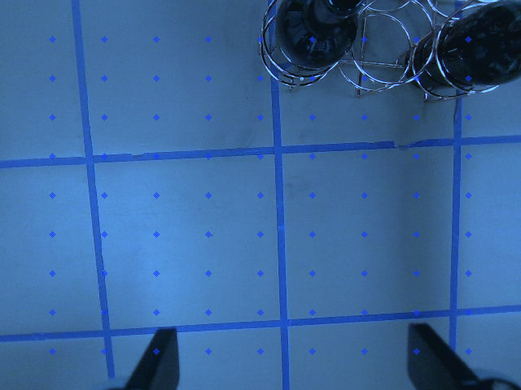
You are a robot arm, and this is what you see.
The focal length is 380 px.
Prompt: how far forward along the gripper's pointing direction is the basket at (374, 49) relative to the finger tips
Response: About 33.7 centimetres.

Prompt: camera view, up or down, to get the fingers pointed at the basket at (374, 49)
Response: Up.

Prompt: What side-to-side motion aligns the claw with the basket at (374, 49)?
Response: 13.0 centimetres right.

